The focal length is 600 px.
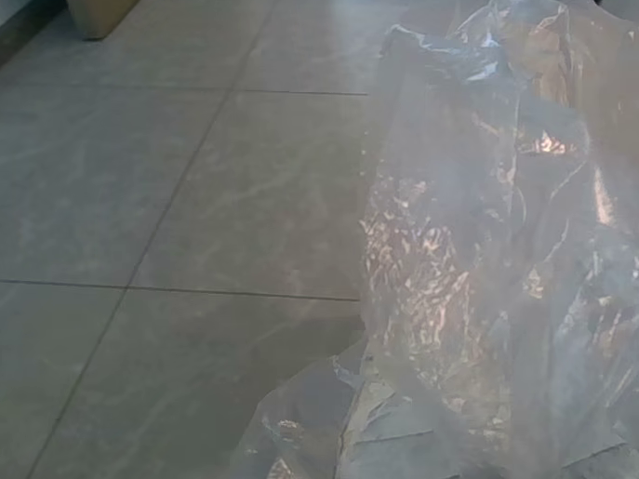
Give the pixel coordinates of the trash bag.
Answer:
(529, 221)

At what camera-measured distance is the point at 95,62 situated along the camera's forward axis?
1.601 meters

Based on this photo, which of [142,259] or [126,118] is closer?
[142,259]

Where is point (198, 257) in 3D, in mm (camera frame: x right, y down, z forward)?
(-200, 30, 1064)

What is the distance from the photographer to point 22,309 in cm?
102.1

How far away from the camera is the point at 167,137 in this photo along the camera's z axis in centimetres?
133.5

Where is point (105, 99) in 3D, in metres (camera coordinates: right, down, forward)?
(-0.480, -0.318, 1.463)

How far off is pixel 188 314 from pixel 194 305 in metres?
0.019

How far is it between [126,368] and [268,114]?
665mm

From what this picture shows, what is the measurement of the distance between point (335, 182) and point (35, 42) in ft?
3.313

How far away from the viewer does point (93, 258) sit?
1.090 metres

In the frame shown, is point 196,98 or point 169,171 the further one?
point 196,98

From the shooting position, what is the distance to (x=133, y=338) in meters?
0.955

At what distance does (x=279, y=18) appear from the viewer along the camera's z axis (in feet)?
5.614

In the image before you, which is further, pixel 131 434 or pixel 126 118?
pixel 126 118

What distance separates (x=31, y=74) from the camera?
1.574 meters

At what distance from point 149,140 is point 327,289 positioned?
0.580m

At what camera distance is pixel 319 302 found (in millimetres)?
965
